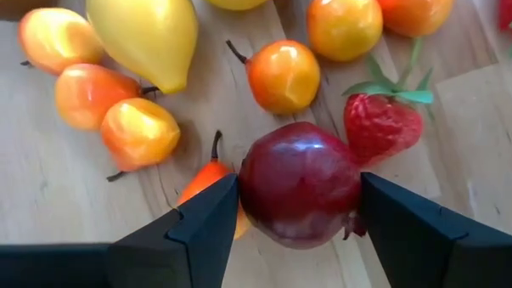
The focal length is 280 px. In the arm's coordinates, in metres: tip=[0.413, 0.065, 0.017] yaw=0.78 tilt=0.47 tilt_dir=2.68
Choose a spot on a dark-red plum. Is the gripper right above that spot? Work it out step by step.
Dark-red plum: pixel (299, 197)
Going straight down, the gripper lands at: (304, 182)
Offset right in the picture ≈ -0.001 m
Offset up in the picture ≈ -0.004 m
Picture right, in the arm's axes = (cos(yaw), sin(yaw)) = (cos(0.78), sin(0.78)) = (0.711, 0.703)
Picture up, in the arm's axes = (-sin(yaw), cos(yaw)) = (-0.703, 0.711)
Move = offset right * picture right + offset up * picture up = -0.001 * (0.711, 0.703) + (-0.004) * (-0.703, 0.711) = (0.002, -0.004) m
New position = tip + move = (0.413, 0.065) + (0.002, -0.004) = (0.415, 0.061) m
Distance to move = sqrt(0.002^2 + (-0.004)^2) = 0.004 m
Lined up (within 0.02 m)? 0.004 < 0.02, so yes
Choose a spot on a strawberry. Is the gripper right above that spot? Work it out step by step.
Strawberry: pixel (379, 124)
Going straight down, the gripper lands at: (304, 182)
Offset right in the picture ≈ 0.028 m
Offset up in the picture ≈ 0.021 m
Picture right, in the arm's axes = (cos(yaw), sin(yaw)) = (cos(0.78), sin(0.78)) = (0.711, 0.703)
Picture up, in the arm's axes = (-sin(yaw), cos(yaw)) = (-0.703, 0.711)
Move = offset right * picture right + offset up * picture up = 0.028 * (0.711, 0.703) + 0.021 * (-0.703, 0.711) = (0.005, 0.035) m
New position = tip + move = (0.413, 0.065) + (0.005, 0.035) = (0.418, 0.100) m
Distance to move = sqrt(0.005^2 + 0.035^2) = 0.035 m
Lined up (within 0.02 m)? 0.035 >= 0.02, so no
